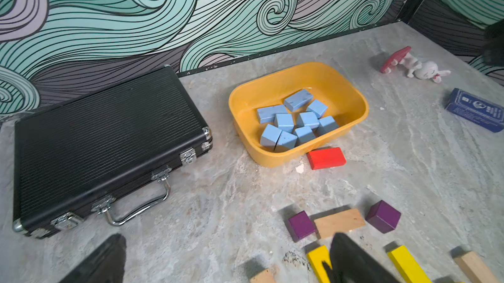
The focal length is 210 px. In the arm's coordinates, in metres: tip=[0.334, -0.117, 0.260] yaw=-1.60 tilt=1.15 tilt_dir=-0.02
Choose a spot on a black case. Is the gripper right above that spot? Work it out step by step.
Black case: at (108, 141)
Where the gripper would land: (232, 282)
Error right in the image: about -0.202 m
Error up in the image: about 0.176 m
Image right, in the arm's axes = (cos(yaw), sin(yaw)) = (cos(-1.60), sin(-1.60)) = (-0.029, -1.000)
Image up, in the arm's axes = (-sin(yaw), cos(yaw)) = (1.000, -0.029)
Move = error right * image right + error up * image up = -0.202 * (-0.029, -1.000) + 0.176 * (1.000, -0.029) = (0.182, 0.197) m
New position = tip + move = (0.334, -0.117) + (0.182, 0.197) = (0.516, 0.080) m
Length of the move = sqrt(0.182^2 + 0.197^2) = 0.268 m
Lined up (within 0.02 m)? 0.268 >= 0.02, so no
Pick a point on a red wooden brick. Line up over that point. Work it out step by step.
Red wooden brick: at (324, 158)
Where the gripper would land: (232, 282)
Error right in the image: about 0.172 m
Error up in the image: about 0.170 m
Image right, in the arm's axes = (cos(yaw), sin(yaw)) = (cos(-1.60), sin(-1.60)) = (-0.029, -1.000)
Image up, in the arm's axes = (-sin(yaw), cos(yaw)) = (1.000, -0.029)
Move = error right * image right + error up * image up = 0.172 * (-0.029, -1.000) + 0.170 * (1.000, -0.029) = (0.165, -0.177) m
New position = tip + move = (0.334, -0.117) + (0.165, -0.177) = (0.499, -0.294) m
Length of the move = sqrt(0.165^2 + (-0.177)^2) = 0.242 m
Already lined up (within 0.02 m)? 0.242 >= 0.02, so no
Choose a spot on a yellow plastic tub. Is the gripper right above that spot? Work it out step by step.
Yellow plastic tub: at (266, 91)
Where the gripper would land: (232, 282)
Error right in the image: about 0.081 m
Error up in the image: about 0.318 m
Image right, in the arm's axes = (cos(yaw), sin(yaw)) = (cos(-1.60), sin(-1.60)) = (-0.029, -1.000)
Image up, in the arm's axes = (-sin(yaw), cos(yaw)) = (1.000, -0.029)
Move = error right * image right + error up * image up = 0.081 * (-0.029, -1.000) + 0.318 * (1.000, -0.029) = (0.316, -0.090) m
New position = tip + move = (0.334, -0.117) + (0.316, -0.090) = (0.650, -0.207) m
Length of the move = sqrt(0.316^2 + (-0.090)^2) = 0.329 m
Lined up (within 0.02 m)? 0.329 >= 0.02, so no
